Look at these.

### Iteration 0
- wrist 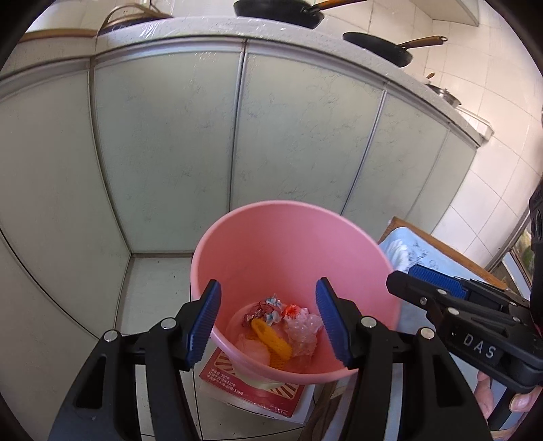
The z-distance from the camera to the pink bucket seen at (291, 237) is 12.1in.
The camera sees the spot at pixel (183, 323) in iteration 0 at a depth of 3.0in.

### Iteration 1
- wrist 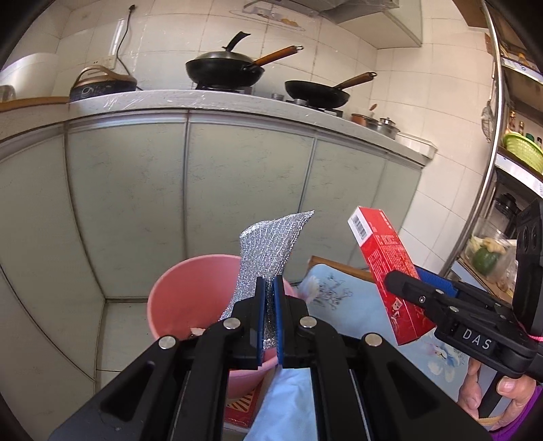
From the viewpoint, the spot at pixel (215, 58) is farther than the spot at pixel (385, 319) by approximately 9.0in.
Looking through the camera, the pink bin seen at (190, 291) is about 14.0in away.
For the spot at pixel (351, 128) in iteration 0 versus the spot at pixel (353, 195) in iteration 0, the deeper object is the spot at pixel (353, 195) in iteration 0.
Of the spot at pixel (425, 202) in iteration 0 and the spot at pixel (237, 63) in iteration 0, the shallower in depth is the spot at pixel (237, 63) in iteration 0.
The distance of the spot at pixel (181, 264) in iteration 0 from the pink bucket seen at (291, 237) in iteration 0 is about 21.8in.
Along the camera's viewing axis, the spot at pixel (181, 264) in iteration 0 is 28.2in out.
